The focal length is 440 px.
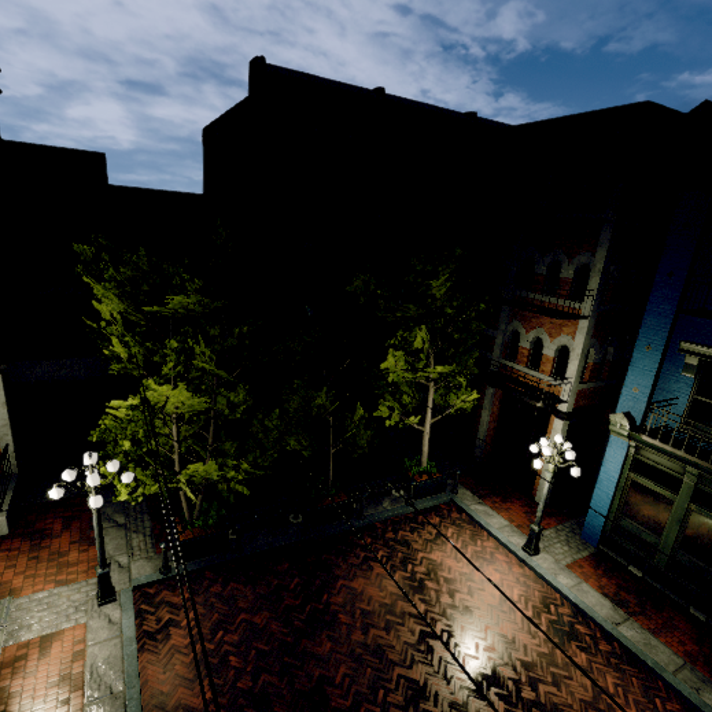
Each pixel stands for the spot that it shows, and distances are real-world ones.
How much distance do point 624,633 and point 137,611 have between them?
11.1 meters

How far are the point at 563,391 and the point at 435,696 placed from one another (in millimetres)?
9180

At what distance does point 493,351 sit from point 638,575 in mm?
7965

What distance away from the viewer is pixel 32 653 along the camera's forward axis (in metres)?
8.33

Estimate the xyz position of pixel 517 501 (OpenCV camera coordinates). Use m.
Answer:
(5.48, 4.96, 14.85)

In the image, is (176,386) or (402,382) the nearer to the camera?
(176,386)

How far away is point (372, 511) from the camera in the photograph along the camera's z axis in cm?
1359

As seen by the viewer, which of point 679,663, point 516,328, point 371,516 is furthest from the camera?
point 516,328

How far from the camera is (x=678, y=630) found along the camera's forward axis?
10325mm

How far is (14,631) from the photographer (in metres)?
8.70

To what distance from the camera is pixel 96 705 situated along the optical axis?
753 centimetres

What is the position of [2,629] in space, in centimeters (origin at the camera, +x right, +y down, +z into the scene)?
(-678, 524, 814)

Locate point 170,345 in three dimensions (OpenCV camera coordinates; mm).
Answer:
(-3628, -200, 8531)

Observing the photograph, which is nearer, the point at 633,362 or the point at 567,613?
the point at 567,613

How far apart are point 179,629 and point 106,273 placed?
768cm

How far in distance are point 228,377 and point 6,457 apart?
8.04 m

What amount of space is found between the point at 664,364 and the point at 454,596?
792 centimetres

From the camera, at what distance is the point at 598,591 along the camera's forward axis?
11250 millimetres

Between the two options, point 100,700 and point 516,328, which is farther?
point 516,328

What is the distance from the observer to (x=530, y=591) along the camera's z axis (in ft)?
36.7

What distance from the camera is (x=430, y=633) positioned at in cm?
975

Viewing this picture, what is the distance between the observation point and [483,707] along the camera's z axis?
8287 mm

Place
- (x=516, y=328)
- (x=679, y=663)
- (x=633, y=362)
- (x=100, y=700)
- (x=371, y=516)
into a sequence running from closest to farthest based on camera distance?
(x=100, y=700) → (x=679, y=663) → (x=633, y=362) → (x=371, y=516) → (x=516, y=328)
